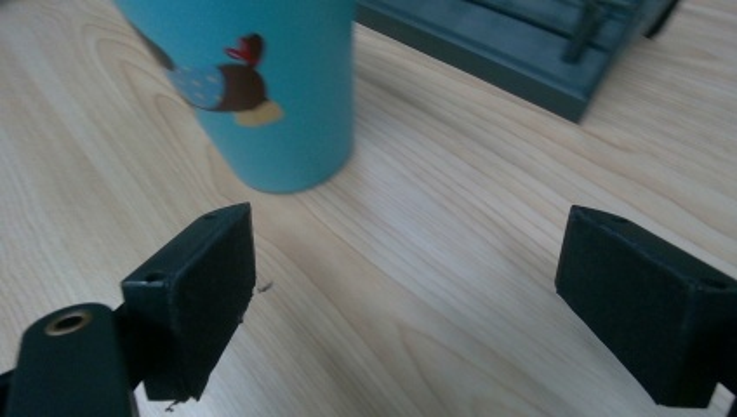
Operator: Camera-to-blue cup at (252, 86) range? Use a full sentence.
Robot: The estimated depth of the blue cup at (252, 86) from the camera is 11.3cm.
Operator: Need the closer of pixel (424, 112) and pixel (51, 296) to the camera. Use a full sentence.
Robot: Measured from the camera, the closer of pixel (424, 112) and pixel (51, 296) is pixel (51, 296).
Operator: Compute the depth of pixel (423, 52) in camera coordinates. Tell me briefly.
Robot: Pixel (423, 52) appears at a camera distance of 21.5cm.
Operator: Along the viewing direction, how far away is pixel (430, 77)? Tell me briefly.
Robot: Pixel (430, 77) appears at a camera distance of 20.2cm.
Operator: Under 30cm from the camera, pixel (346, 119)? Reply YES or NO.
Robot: YES
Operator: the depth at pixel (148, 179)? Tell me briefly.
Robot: In this image, the depth of pixel (148, 179) is roughly 17.1cm.
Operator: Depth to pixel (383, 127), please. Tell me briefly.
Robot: Along the camera's viewing axis, pixel (383, 127) is 18.1cm out.
